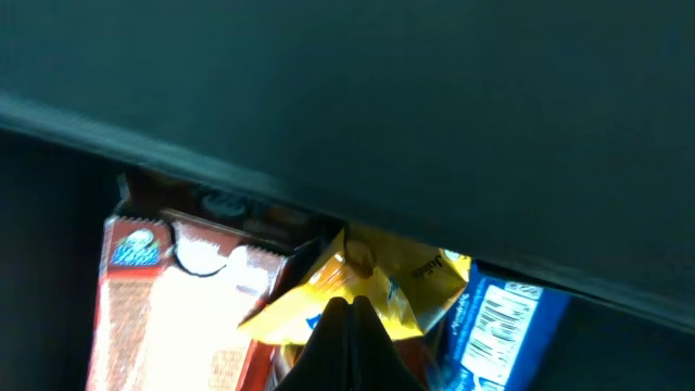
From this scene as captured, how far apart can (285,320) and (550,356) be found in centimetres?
9.8

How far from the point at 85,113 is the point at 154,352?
9.0 centimetres

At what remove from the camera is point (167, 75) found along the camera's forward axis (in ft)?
0.222

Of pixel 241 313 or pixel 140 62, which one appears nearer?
pixel 140 62

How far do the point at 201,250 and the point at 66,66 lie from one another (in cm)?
6.5

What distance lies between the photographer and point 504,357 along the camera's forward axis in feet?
0.414

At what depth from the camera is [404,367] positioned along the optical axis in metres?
0.062

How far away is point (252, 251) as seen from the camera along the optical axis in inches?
4.58

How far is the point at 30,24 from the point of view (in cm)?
6.6

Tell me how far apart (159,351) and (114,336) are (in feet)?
0.050

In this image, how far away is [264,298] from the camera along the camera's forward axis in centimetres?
11.9

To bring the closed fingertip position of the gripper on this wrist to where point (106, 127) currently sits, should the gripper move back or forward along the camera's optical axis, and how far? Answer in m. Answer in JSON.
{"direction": "back", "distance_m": 0.027}

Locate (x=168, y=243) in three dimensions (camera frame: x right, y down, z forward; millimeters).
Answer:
(-56, 16, 113)

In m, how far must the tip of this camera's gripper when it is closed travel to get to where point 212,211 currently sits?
0.058

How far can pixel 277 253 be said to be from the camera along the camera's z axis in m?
0.118

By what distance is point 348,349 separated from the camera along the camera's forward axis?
0.070m

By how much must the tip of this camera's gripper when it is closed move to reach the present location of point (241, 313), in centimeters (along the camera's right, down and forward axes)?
(-3.5, 0.6, 2.5)

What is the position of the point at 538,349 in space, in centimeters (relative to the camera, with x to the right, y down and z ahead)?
(7.0, 5.6, 12.6)

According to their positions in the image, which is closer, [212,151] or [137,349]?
[212,151]

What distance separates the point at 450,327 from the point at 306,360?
0.088 metres

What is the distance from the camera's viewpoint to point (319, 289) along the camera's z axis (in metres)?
0.112

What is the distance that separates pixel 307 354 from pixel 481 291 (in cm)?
8.3

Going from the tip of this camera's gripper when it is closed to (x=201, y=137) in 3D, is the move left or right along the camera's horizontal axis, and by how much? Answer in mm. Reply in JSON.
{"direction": "left", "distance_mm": 28}

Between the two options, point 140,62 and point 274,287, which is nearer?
point 140,62

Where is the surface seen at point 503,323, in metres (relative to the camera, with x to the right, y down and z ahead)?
(0.056, 0.046, 0.124)
